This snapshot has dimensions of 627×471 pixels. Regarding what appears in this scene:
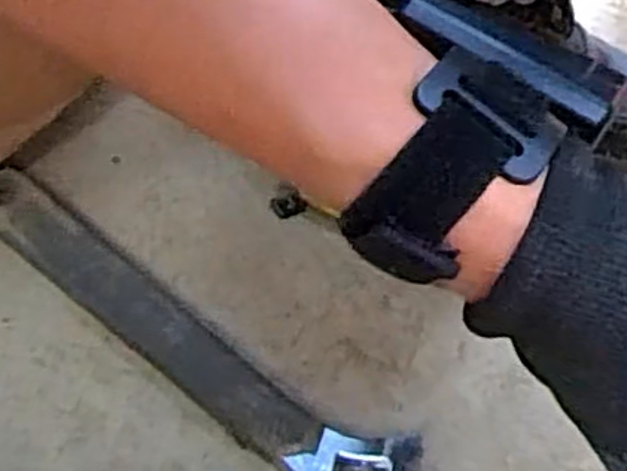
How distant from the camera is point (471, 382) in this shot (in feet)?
1.379

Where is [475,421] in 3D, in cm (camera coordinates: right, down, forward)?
(7.1, 8.2, 40.8)

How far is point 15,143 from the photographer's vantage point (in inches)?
16.02

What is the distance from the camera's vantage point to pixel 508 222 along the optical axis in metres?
0.203

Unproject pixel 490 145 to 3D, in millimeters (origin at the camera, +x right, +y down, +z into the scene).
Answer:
(42, -22, 206)

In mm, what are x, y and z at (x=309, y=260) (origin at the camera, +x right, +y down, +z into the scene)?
(-4, 11, 442)

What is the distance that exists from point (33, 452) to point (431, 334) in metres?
0.195

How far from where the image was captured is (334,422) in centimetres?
38.5

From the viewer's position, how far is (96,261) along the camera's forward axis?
40.1cm

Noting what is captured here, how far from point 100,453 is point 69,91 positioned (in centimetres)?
17.9

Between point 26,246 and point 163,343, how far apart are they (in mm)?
84

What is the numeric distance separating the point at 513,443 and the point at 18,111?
0.278 metres

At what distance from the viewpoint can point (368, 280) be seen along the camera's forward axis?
441mm

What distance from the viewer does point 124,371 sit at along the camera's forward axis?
1.253 ft

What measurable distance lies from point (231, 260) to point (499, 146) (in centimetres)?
24.1

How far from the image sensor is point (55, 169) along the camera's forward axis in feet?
1.431

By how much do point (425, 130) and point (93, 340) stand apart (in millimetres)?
237

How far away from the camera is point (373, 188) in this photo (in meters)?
0.206
